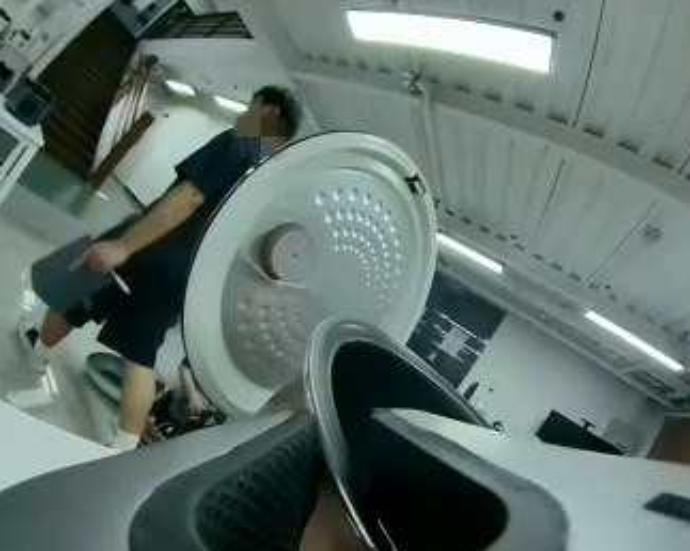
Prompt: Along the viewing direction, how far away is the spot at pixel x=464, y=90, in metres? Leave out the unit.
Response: 2.055

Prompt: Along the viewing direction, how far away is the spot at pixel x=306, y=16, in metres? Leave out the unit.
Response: 2.293

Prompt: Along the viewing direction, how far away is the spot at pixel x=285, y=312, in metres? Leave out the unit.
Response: 0.247

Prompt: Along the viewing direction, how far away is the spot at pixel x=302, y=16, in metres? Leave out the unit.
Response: 2.316

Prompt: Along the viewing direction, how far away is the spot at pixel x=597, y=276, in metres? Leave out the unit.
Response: 2.836

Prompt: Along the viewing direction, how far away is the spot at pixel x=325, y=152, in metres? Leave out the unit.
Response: 0.206

